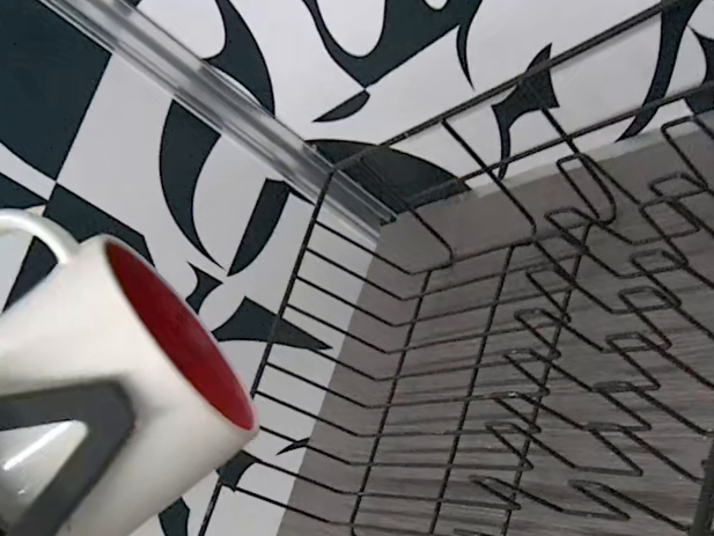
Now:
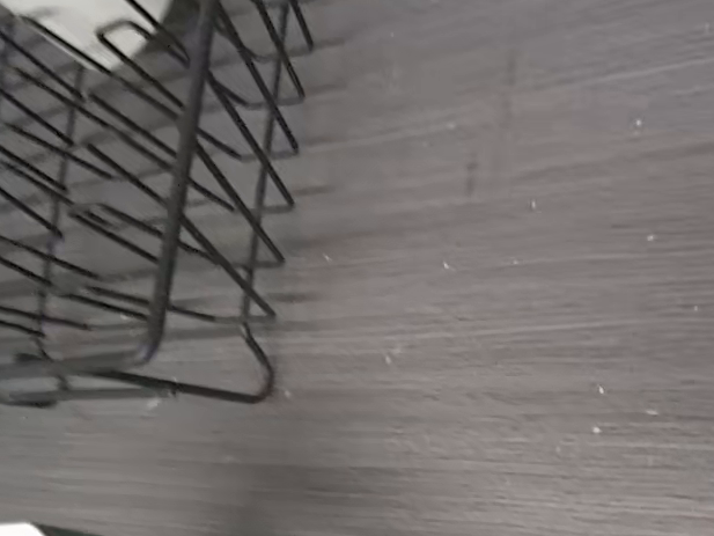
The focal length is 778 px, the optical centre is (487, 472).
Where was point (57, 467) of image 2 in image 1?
out of view
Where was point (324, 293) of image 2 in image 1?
out of view
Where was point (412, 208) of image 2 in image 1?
out of view
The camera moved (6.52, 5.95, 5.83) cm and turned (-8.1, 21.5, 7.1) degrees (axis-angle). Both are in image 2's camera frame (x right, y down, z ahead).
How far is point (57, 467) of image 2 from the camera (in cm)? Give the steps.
In image 1: out of view, so can't triangulate
Depth by eye ≈ 43.1 cm
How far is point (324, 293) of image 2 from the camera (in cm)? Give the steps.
In image 1: out of view, so can't triangulate
Depth by eye ≈ 36.8 cm
